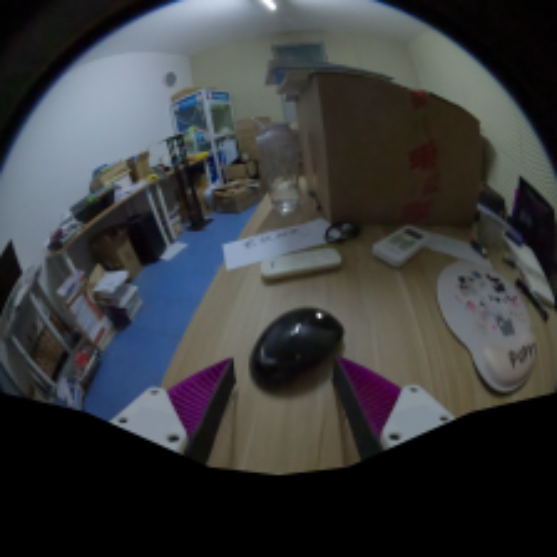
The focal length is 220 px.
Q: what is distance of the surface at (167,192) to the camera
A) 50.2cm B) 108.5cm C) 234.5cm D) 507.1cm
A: C
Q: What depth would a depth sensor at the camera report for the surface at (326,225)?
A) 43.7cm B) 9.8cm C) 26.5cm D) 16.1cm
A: A
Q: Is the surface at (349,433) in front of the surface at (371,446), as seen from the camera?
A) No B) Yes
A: A
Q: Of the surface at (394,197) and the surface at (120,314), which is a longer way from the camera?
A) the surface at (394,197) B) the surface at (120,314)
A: B
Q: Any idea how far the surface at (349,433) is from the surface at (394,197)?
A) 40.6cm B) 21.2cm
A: A
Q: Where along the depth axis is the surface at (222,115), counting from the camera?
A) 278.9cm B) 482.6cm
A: A
